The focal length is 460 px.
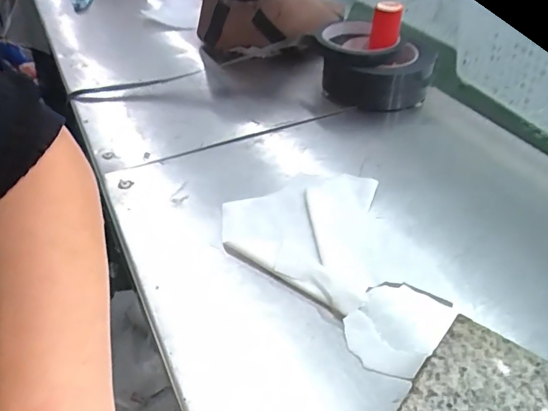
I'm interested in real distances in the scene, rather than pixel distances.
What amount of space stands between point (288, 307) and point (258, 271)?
0.123ft

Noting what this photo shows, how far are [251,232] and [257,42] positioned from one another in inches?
12.91

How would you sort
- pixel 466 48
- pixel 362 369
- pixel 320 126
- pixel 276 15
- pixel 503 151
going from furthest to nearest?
pixel 466 48 > pixel 276 15 > pixel 320 126 > pixel 503 151 > pixel 362 369

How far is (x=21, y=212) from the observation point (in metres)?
0.235

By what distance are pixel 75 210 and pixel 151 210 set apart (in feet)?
0.420

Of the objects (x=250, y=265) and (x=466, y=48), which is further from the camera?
(x=466, y=48)

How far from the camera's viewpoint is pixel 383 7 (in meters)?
0.503

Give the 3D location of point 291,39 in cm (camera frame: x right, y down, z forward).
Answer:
(2.1, -19.9, 54.8)

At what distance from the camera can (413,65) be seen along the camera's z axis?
51.2 centimetres

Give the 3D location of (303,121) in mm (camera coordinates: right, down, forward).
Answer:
(33, -93, 504)

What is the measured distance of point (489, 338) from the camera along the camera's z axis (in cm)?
27.1

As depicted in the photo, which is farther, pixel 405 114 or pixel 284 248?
pixel 405 114

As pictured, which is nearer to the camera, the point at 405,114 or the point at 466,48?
the point at 405,114

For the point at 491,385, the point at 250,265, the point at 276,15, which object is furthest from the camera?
the point at 276,15

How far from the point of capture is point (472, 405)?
24.2 centimetres

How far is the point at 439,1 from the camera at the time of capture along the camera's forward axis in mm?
759

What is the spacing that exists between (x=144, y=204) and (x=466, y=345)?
268 mm

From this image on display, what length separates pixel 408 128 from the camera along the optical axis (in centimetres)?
50.7

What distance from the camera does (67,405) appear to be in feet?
0.598

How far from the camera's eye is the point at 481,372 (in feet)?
0.842

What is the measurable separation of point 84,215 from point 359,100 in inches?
13.89

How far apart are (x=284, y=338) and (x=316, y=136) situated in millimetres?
250

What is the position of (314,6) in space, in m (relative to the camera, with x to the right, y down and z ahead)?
(0.053, -0.261, 0.600)
